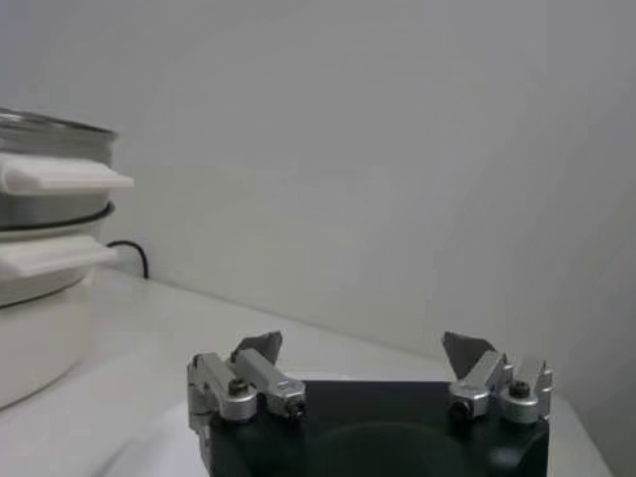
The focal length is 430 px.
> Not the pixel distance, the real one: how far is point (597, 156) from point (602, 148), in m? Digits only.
0.010
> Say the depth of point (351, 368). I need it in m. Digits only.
0.499
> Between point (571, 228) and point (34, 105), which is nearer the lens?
point (571, 228)
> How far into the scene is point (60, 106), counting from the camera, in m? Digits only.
0.695
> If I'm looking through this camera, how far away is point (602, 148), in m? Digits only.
0.479
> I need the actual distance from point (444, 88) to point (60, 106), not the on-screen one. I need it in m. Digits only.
0.593
